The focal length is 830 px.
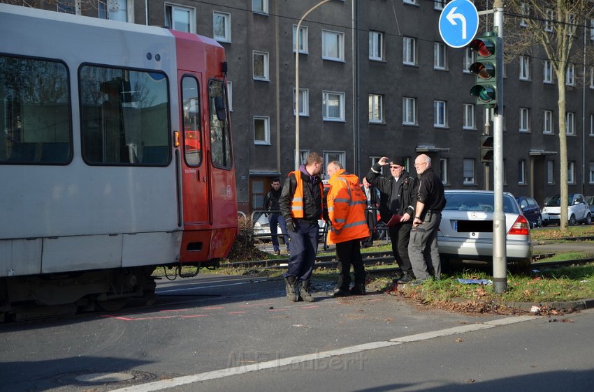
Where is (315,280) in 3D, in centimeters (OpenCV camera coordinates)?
(30, 135, 1329)

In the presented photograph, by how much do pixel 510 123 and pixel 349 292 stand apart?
3925 centimetres

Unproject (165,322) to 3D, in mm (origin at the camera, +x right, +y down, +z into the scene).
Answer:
(-1411, 1366, 8914)

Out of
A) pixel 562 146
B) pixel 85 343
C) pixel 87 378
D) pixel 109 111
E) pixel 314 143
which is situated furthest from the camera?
pixel 314 143

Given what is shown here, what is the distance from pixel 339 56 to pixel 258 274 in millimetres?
26072

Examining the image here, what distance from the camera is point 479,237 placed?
1256 centimetres

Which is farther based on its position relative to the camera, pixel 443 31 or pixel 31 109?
pixel 443 31

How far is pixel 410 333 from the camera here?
8312 mm

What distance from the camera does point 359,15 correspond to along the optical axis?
39.7m

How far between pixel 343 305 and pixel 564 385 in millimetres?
4388

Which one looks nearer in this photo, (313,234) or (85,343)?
(85,343)

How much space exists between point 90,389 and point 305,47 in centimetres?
3279

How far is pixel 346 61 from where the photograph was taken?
39.3 m

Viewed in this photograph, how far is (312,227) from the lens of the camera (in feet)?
34.3

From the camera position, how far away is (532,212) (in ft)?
122

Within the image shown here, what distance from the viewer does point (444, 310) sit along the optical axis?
9883 millimetres

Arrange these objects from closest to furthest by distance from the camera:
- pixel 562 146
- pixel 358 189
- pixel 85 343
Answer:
pixel 85 343 → pixel 358 189 → pixel 562 146

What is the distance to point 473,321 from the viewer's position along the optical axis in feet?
30.0

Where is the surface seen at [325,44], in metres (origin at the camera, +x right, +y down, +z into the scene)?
(1.32, -7.08, 38.75)

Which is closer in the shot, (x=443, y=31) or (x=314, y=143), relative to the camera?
(x=443, y=31)

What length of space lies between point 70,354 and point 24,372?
0.73 meters

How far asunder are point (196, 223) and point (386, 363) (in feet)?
12.5

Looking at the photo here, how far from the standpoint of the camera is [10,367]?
6.80 meters
